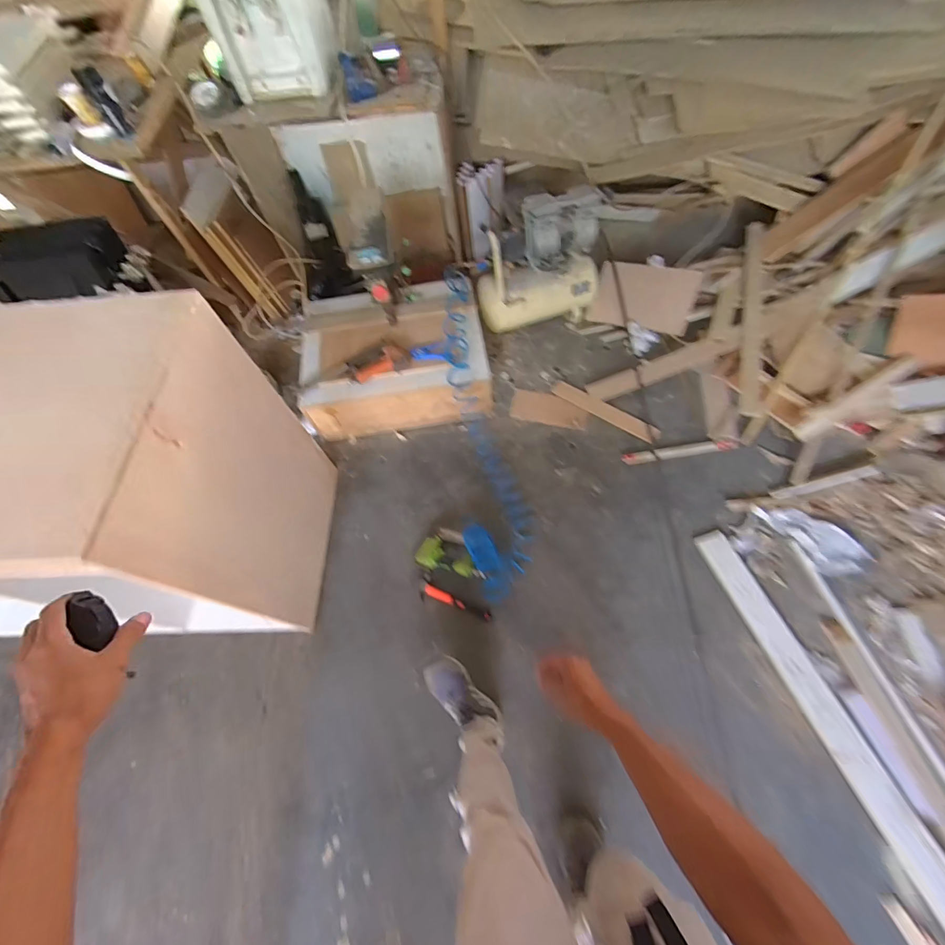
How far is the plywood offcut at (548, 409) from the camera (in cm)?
169.5
